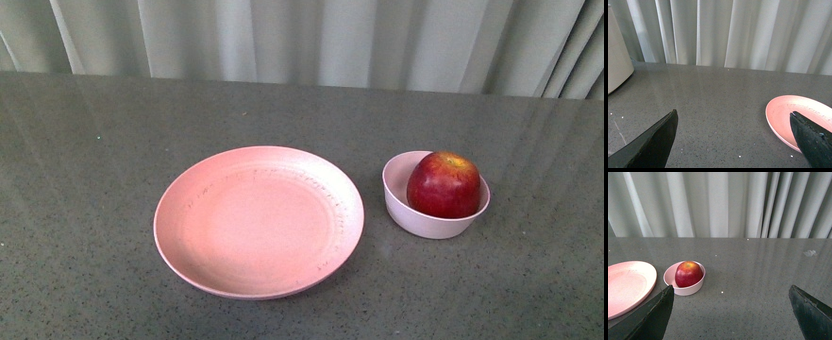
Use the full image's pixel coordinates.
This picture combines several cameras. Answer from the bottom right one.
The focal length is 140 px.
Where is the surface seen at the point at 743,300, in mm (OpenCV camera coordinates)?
(63, 119, 381)

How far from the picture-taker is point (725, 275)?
474mm

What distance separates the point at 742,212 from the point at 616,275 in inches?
22.44

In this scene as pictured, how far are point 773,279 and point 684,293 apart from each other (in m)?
0.282

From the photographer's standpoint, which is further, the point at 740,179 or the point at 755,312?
the point at 740,179

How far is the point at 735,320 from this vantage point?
334 millimetres

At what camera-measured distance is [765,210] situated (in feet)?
2.063

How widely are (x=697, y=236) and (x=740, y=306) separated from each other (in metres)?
0.496

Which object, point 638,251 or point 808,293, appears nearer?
point 808,293

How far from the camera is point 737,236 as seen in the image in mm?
735

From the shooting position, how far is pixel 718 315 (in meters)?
0.345

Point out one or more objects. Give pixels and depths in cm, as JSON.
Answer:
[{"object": "bowl", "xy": [685, 289], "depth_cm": 36.7}, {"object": "apple", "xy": [688, 274], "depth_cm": 37.8}, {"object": "plate", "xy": [627, 286], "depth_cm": 42.7}]

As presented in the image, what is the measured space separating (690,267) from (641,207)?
0.458 metres

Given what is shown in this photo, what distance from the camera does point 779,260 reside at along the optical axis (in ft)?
1.793

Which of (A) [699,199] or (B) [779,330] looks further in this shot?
(A) [699,199]

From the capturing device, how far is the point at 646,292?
1.264 feet

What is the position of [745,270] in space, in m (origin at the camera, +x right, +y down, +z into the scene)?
(0.092, 0.045, 0.494)

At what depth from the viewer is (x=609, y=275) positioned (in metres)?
0.459
